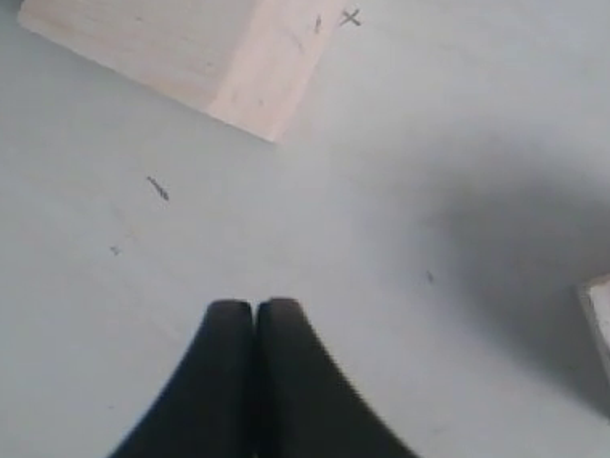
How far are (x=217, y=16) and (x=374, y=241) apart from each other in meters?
0.112

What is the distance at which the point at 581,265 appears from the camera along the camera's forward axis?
289 millimetres

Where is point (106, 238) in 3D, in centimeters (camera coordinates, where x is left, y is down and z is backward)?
(8.6, 0.4, -34.0)

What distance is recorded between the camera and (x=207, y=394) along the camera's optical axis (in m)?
0.090

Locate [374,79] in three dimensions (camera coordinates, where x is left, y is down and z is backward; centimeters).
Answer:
(-2.8, -5.9, -30.9)

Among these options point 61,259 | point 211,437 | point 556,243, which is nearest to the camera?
point 211,437

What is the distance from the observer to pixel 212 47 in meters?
0.242

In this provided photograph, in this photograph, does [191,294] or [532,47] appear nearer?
[532,47]

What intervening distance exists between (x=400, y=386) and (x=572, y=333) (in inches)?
2.49

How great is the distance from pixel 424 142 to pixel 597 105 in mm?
61

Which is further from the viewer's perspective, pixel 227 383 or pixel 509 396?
pixel 509 396

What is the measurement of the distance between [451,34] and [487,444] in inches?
5.87

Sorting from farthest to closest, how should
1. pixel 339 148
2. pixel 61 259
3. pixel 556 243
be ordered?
pixel 61 259 > pixel 339 148 > pixel 556 243

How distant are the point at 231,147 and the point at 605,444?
0.563ft

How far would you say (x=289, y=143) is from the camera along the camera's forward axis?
319 mm

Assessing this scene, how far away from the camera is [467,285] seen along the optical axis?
0.981 ft

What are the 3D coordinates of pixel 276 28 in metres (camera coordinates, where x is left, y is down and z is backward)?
(0.009, -0.066, -0.254)

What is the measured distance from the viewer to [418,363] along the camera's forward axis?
0.303 metres

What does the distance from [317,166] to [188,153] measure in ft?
0.185

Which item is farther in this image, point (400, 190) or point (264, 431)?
point (400, 190)

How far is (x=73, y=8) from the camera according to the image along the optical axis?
254mm

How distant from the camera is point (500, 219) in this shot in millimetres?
296

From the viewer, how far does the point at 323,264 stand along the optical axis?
314 mm
